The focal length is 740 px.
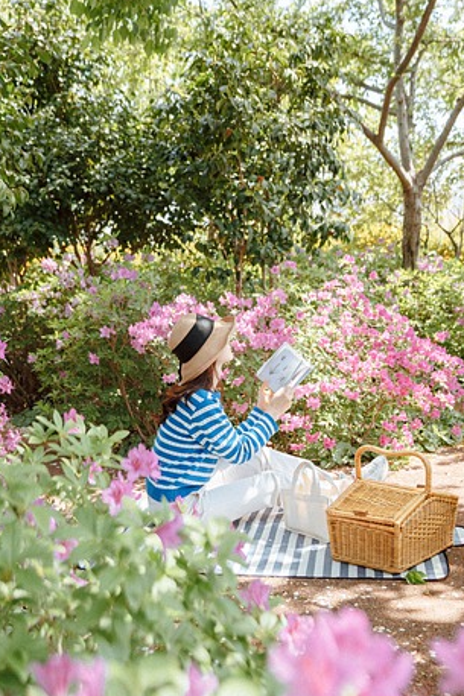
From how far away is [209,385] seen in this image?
351cm

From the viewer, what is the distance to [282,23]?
6.81m

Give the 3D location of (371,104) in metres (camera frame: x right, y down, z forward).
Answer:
(1.89, -3.29, 9.98)

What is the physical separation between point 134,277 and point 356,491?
9.71 ft

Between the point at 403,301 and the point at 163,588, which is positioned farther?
the point at 403,301

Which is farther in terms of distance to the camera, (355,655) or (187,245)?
(187,245)

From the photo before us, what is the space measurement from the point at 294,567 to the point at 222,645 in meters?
2.92

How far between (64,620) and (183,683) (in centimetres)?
34

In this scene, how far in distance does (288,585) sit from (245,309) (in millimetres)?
3125

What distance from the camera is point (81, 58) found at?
26.5 ft

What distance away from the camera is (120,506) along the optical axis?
44.3 inches

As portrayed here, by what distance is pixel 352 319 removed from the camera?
20.1ft

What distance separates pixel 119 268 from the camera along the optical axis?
6.32 meters

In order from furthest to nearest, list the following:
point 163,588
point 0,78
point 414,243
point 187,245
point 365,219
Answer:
point 365,219 > point 414,243 > point 187,245 > point 0,78 > point 163,588

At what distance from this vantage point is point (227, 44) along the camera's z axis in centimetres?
638

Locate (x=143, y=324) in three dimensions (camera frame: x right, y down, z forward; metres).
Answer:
(-0.63, -0.17, 5.22)

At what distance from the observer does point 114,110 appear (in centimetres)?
819

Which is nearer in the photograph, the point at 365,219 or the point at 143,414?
the point at 143,414

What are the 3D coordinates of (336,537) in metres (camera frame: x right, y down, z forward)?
(0.54, 0.98, 3.83)

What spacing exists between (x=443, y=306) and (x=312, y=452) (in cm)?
373

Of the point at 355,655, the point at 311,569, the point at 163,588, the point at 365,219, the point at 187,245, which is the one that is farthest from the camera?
the point at 365,219

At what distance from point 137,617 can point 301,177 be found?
612 centimetres

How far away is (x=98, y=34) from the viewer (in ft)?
17.8
